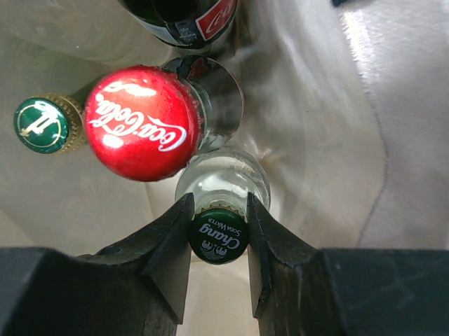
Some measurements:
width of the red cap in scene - 3 cm.
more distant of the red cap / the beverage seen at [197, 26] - The beverage.
